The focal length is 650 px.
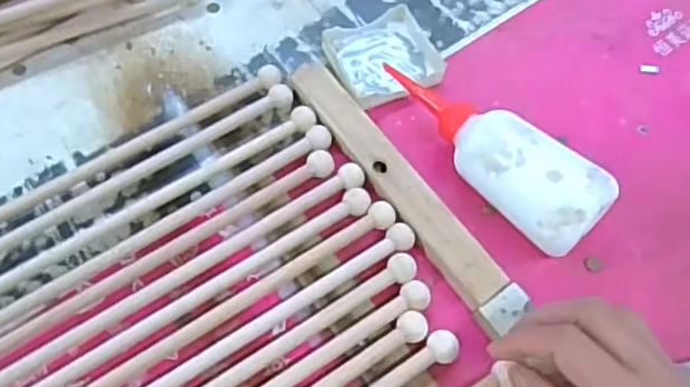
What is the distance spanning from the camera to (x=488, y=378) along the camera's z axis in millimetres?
405

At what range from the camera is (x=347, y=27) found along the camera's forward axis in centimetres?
51.8

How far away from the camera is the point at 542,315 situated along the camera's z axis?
0.375m

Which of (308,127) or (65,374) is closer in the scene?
(65,374)

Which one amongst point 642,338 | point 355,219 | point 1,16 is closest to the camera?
point 642,338

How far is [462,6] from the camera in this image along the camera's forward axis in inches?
21.47

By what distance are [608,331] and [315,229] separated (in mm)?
188

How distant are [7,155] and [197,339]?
0.200m

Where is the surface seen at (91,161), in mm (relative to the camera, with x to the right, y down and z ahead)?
(-183, -23, 460)

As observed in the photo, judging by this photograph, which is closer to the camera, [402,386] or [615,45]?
[402,386]

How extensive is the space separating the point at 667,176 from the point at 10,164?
0.472 meters

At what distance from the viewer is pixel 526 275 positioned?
1.457ft

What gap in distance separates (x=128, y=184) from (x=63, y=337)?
11.0 cm

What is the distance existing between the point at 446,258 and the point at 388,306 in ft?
0.161

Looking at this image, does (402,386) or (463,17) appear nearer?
(402,386)

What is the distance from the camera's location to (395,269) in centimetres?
42.8

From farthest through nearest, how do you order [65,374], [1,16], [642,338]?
[1,16] → [65,374] → [642,338]

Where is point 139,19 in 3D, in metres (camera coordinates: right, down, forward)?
(-0.168, -0.142, 0.514)

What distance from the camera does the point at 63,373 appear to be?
0.397 meters

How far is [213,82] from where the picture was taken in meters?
0.497

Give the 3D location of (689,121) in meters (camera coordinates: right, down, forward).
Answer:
(0.258, -0.055, 0.503)

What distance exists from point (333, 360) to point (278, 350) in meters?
0.034

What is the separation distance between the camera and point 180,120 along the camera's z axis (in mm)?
477
